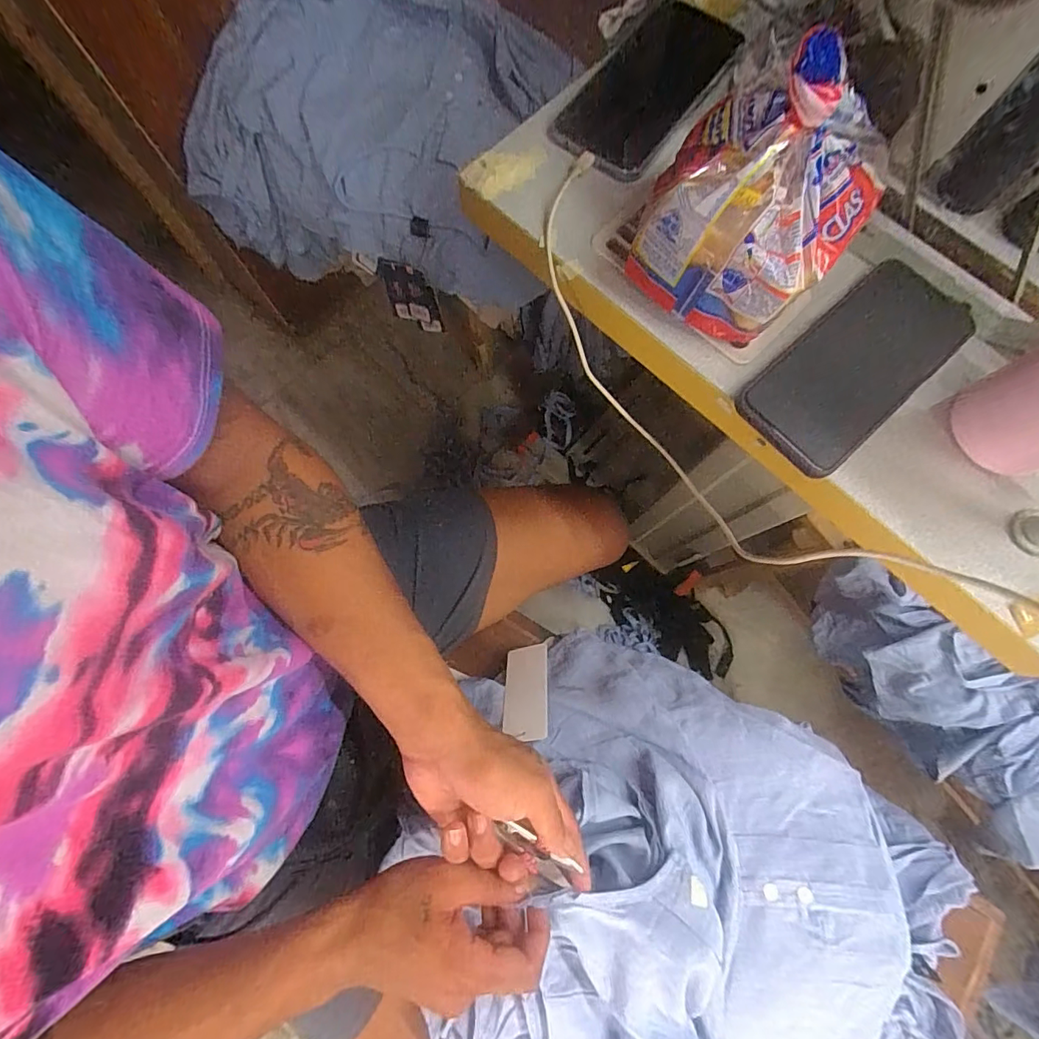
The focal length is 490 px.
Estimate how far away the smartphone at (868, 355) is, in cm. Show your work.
Edge pixels: (772, 446), (934, 286)
Real size across the view ≈ 15.6 cm
Size in pixels = √((934 - 772)² + (446 - 286)²) = 228 px
Depth = focal length × real size / size in pixels = 490 × 15.6 / 228 = 33.5 cm
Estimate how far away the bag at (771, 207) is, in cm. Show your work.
Edge pixels: (841, 37), (644, 295)
Real size across the view ≈ 19.9 cm
Size in pixels = √((841 - 644)² + (295 - 37)²) = 325 px
Depth = focal length × real size / size in pixels = 490 × 19.9 / 325 = 30.0 cm
